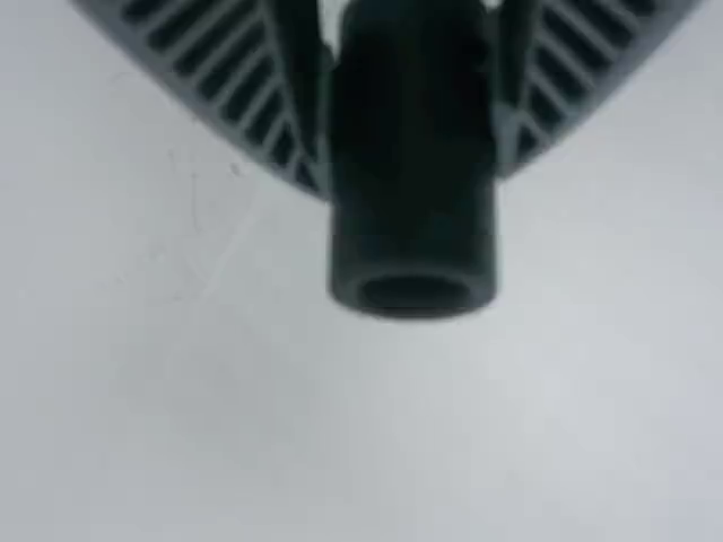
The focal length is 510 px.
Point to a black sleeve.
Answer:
(412, 242)

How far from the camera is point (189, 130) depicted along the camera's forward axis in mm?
199

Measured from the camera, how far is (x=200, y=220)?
0.193 metres

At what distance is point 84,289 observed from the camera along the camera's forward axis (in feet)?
0.588

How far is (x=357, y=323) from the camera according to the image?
0.200m

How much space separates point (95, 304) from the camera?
179 mm
